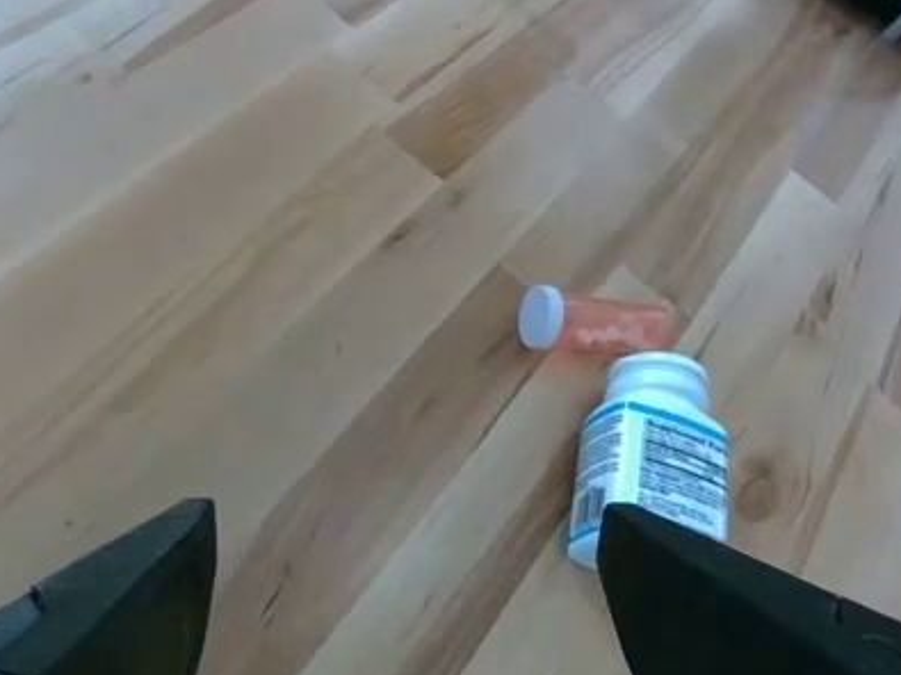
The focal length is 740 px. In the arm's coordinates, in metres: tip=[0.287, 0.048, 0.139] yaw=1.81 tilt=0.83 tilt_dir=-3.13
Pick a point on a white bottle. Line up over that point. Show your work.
White bottle: pixel (653, 441)
Spot straight below the gripper: (278, 662)
Gap right in the picture ≈ 0.129 m
Gap up in the picture ≈ 0.077 m
Picture right, in the arm's axes = (cos(yaw), sin(yaw)) = (cos(1.81), sin(1.81)) = (-0.237, 0.972)
Picture up, in the arm's axes = (-sin(yaw), cos(yaw)) = (-0.972, -0.237)
Move = gap right × picture right + gap up × picture up = 0.129 × (-0.237, 0.972) + 0.077 × (-0.972, -0.237) = (-0.105, 0.107) m
Target = tip + move = (0.287, 0.048) + (-0.105, 0.107) = (0.182, 0.155) m
Distance to move = √((-0.105)² + 0.107²) = 0.150 m
Lined up before the move (within 0.02 m)? 0.150 ≥ 0.02, so no
